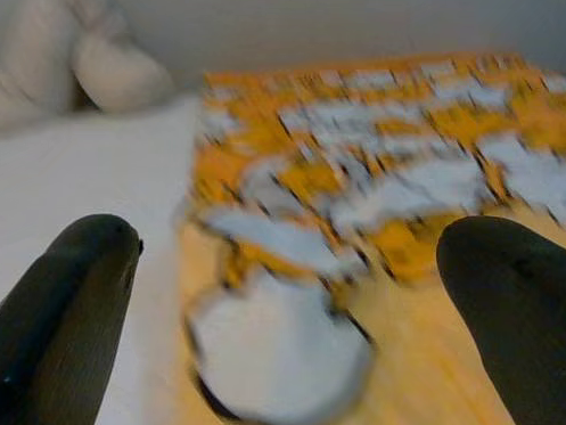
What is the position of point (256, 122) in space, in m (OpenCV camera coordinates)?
(-0.047, -0.159, 0.826)

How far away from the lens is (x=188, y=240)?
36.6 cm

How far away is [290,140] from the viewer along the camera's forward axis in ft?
2.381

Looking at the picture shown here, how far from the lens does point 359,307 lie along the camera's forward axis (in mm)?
336

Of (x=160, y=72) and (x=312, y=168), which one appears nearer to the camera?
(x=312, y=168)

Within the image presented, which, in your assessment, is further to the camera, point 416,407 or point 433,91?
point 433,91

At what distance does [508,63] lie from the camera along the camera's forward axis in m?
1.050

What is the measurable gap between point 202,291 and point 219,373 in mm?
78

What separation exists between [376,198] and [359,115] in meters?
0.342

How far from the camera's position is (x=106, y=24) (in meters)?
0.967

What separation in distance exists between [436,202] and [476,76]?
595 millimetres

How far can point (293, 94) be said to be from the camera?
0.975m

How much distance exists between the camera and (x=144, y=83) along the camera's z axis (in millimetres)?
969

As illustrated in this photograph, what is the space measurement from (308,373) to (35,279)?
0.682ft

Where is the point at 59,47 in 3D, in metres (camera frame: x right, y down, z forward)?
(-0.468, -0.346, 0.943)

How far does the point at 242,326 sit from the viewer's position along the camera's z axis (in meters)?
0.289

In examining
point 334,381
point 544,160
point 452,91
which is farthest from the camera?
point 452,91

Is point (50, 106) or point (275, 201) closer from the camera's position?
point (275, 201)

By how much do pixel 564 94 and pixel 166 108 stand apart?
760 mm

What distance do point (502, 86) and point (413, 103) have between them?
7.47 inches

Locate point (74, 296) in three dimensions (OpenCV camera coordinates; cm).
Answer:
(-3.1, 1.3, 6.9)

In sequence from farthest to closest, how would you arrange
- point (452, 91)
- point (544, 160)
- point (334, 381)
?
point (452, 91), point (544, 160), point (334, 381)

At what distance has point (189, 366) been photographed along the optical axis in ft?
0.920
